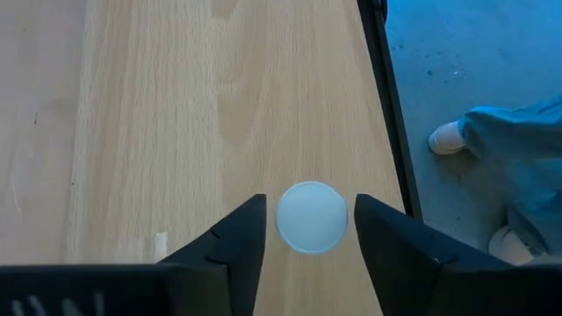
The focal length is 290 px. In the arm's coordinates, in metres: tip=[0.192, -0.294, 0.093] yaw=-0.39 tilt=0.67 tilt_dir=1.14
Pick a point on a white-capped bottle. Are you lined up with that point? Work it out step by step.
White-capped bottle: pixel (311, 218)
Where the gripper would land if lowered vertically: (309, 210)
Error right in the image ≈ -0.001 m
Error up in the image ≈ -0.004 m
Image right, in the arm's axes = (cos(yaw), sin(yaw)) = (cos(-0.39), sin(-0.39)) = (0.925, -0.380)
Image up, in the arm's axes = (-sin(yaw), cos(yaw)) = (0.380, 0.925)
Move = error right * image right + error up * image up = -0.001 * (0.925, -0.380) + (-0.004) * (0.380, 0.925) = (-0.002, -0.003) m
New position = tip + move = (0.192, -0.294) + (-0.002, -0.003) = (0.190, -0.297) m
Length of the move = sqrt((-0.002)^2 + (-0.003)^2) = 0.004 m
Lined up (within 0.02 m)? 0.004 < 0.02, so yes
